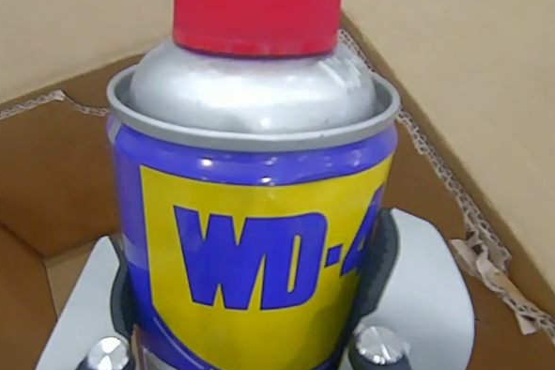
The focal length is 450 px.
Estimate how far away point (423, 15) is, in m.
0.207
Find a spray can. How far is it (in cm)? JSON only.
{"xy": [252, 135], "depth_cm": 7.8}
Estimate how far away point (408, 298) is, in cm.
9.0
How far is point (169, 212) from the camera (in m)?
0.087
